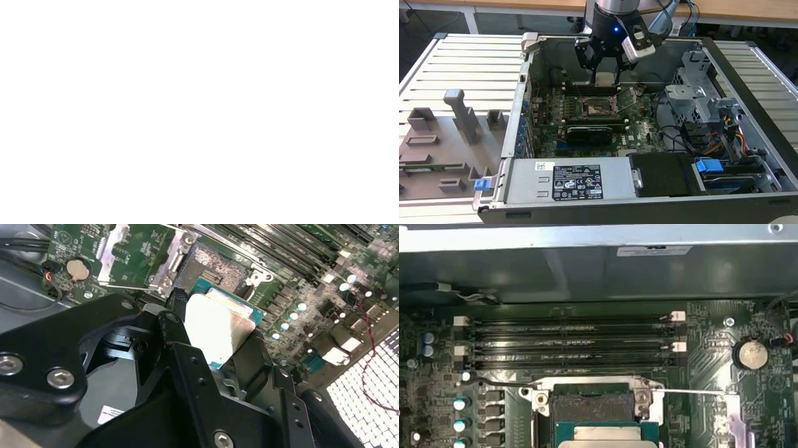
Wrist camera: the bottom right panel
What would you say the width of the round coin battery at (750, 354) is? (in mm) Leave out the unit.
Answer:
24
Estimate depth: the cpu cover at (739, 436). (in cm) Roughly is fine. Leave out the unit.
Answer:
20
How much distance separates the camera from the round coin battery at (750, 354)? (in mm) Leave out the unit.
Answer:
247
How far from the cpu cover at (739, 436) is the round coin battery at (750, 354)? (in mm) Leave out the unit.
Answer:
68
